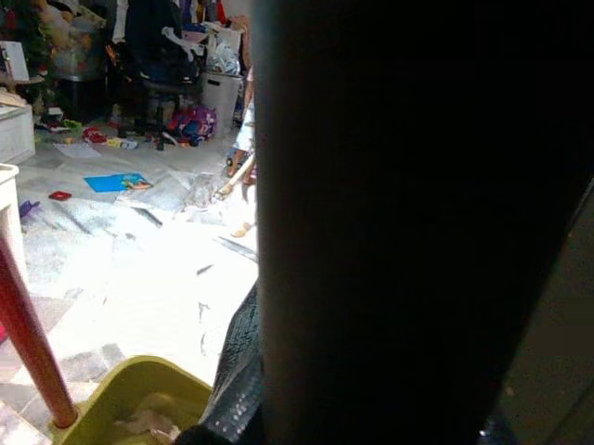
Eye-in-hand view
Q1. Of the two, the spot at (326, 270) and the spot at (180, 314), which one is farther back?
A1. the spot at (180, 314)

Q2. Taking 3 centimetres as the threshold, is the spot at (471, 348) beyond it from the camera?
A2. yep

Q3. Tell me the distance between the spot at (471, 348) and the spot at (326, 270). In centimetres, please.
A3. 3 centimetres

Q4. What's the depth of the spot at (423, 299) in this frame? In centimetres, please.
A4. 6 centimetres

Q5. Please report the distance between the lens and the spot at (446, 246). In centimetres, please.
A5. 6 centimetres

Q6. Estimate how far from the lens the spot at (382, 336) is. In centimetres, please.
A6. 7 centimetres

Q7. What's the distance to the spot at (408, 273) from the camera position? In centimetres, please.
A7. 6 centimetres

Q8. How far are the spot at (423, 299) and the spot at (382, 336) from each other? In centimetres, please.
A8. 1 centimetre

